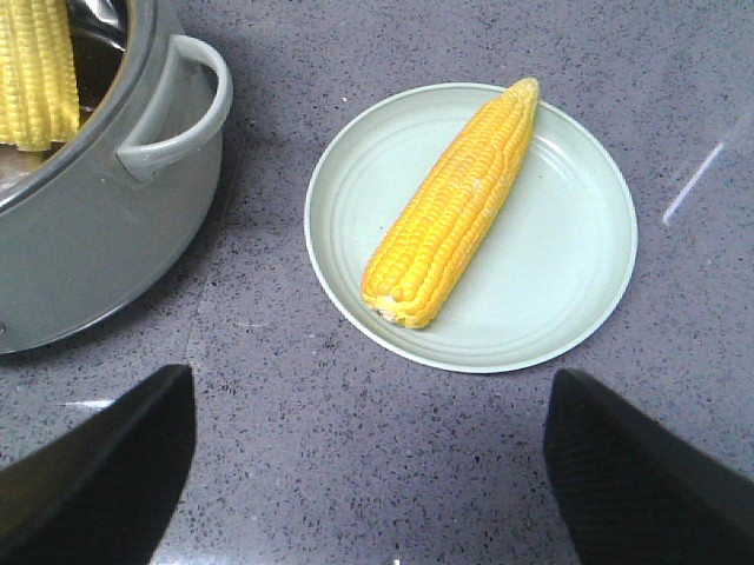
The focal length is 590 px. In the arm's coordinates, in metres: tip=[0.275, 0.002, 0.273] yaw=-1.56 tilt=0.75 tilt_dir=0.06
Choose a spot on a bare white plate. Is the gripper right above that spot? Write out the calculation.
Bare white plate: at (548, 276)
Going straight down, the gripper lands at: (386, 465)
Gap right in the image ≈ 0.096 m
Gap up in the image ≈ 0.108 m
Image right, in the arm's axes = (cos(yaw), sin(yaw)) = (cos(-1.56), sin(-1.56)) = (0.011, -1.000)
Image up, in the arm's axes = (-sin(yaw), cos(yaw)) = (1.000, 0.011)
Move = gap right * image right + gap up * image up = 0.096 * (0.011, -1.000) + 0.108 * (1.000, 0.011) = (0.109, -0.095) m
Target = tip + move = (0.275, 0.002) + (0.109, -0.095) = (0.384, -0.093) m
Distance to move = sqrt(0.109^2 + (-0.095)^2) = 0.145 m
Lined up (within 0.02 m)? 0.145 >= 0.02, so no
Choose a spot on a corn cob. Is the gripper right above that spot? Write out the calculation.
Corn cob: at (422, 256)
Going straight down, the gripper lands at: (386, 465)
Gap right in the image ≈ 0.019 m
Gap up in the image ≈ 0.103 m
Image right, in the arm's axes = (cos(yaw), sin(yaw)) = (cos(-1.56), sin(-1.56)) = (0.011, -1.000)
Image up, in the arm's axes = (-sin(yaw), cos(yaw)) = (1.000, 0.011)
Move = gap right * image right + gap up * image up = 0.019 * (0.011, -1.000) + 0.103 * (1.000, 0.011) = (0.103, -0.018) m
Target = tip + move = (0.275, 0.002) + (0.103, -0.018) = (0.378, -0.016) m
Distance to move = sqrt(0.103^2 + (-0.018)^2) = 0.105 m
Lined up (within 0.02 m)? 0.105 >= 0.02, so no
